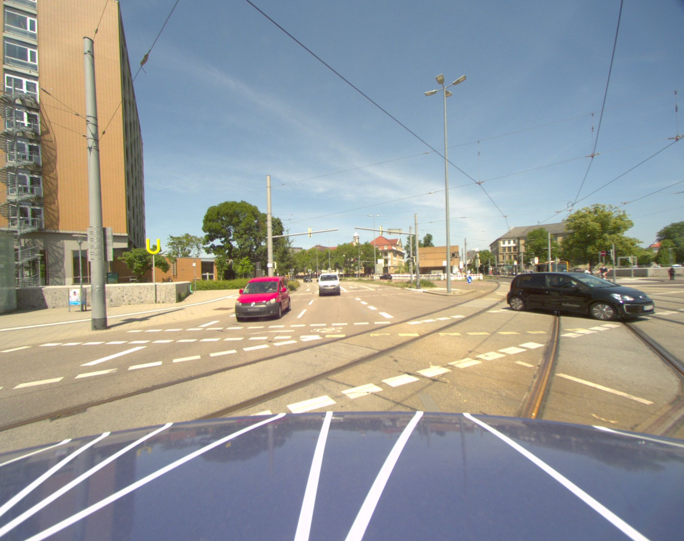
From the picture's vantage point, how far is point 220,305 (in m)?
17.6

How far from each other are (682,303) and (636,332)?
26.8 ft

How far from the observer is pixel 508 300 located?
1066 centimetres

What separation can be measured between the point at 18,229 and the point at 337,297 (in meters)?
37.3

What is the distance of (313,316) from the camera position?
1193 centimetres

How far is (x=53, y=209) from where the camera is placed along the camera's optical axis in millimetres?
29908

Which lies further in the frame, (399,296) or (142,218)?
(142,218)

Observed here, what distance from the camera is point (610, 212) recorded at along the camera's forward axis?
79861mm

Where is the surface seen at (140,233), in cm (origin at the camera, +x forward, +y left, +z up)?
(5660, 4425, 814)

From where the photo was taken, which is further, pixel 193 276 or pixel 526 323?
pixel 193 276

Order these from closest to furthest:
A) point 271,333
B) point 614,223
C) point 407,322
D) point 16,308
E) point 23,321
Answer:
point 271,333, point 407,322, point 23,321, point 16,308, point 614,223

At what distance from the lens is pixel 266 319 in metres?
10.0

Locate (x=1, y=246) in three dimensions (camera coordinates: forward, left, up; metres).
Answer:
(13.06, 17.76, 1.27)

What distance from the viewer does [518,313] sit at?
10114 millimetres

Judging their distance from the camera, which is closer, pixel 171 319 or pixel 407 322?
pixel 407 322

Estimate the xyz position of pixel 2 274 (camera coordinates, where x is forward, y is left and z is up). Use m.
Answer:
(13.00, 17.67, -0.21)

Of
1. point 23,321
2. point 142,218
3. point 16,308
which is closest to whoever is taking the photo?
point 23,321

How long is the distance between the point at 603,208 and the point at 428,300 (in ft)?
331

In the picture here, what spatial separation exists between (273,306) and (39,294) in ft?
52.3

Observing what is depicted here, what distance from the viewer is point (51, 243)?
1180 inches

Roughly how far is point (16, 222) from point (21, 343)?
30938 millimetres

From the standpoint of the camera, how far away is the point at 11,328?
9745 mm

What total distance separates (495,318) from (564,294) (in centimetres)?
221
